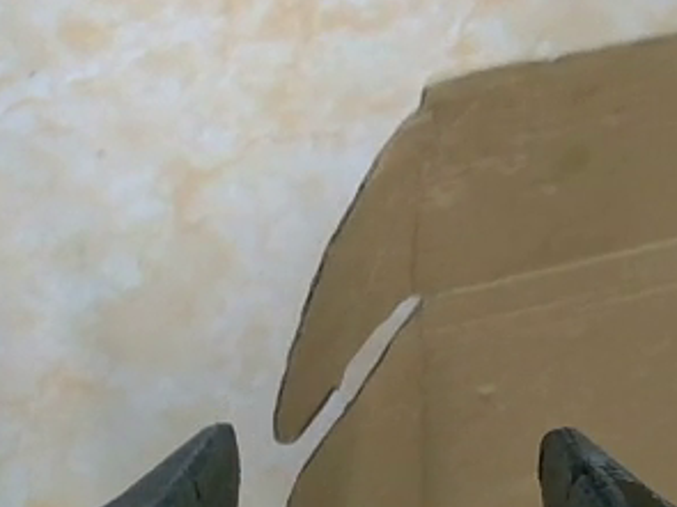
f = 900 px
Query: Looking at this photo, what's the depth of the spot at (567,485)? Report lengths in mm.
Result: It's roughly 124 millimeters from the lens.
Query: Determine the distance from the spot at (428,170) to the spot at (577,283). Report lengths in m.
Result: It comes to 0.058 meters.
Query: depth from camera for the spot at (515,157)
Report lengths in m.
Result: Around 0.179 meters.
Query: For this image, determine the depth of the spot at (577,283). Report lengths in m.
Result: That's 0.212 meters.
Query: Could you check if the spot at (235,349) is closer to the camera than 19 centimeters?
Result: No.
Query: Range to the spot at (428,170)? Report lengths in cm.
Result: 17.6 centimeters from the camera.
